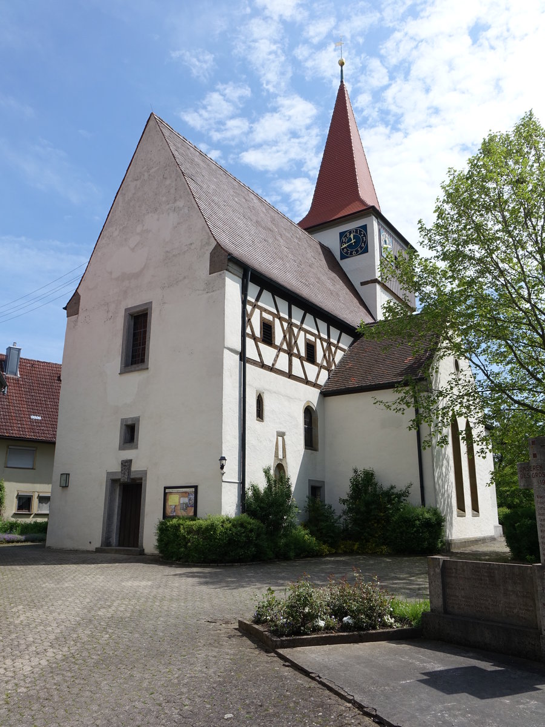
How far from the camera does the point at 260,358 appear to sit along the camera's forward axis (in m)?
17.6

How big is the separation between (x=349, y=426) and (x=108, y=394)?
834cm

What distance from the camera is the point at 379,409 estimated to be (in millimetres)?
19422

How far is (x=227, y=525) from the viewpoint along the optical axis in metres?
13.7

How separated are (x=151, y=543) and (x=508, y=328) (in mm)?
11578

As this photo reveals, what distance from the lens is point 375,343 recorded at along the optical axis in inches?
875

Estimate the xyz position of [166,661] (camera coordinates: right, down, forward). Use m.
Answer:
(-1.02, 2.88, 5.45)

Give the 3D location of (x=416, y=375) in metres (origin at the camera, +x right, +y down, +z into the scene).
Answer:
(4.73, 0.41, 18.50)

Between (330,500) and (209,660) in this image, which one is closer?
(209,660)

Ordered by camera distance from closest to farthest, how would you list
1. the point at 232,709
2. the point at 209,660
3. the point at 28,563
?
1. the point at 232,709
2. the point at 209,660
3. the point at 28,563

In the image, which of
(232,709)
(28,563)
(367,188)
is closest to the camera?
(232,709)

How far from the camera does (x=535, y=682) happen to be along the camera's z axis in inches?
197

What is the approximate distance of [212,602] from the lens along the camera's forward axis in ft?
28.1

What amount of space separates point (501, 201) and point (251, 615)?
12998 mm

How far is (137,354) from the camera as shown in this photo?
18.5 meters

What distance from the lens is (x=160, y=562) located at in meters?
14.1

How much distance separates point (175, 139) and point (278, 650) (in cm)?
1899

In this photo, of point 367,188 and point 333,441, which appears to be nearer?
point 333,441

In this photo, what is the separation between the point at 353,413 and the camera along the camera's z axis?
2006 cm

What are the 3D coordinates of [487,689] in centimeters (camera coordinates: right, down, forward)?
(183, 278, 482)

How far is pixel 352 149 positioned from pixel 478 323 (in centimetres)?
2039

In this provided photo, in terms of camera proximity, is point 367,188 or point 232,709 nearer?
point 232,709

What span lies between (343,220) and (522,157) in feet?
45.1
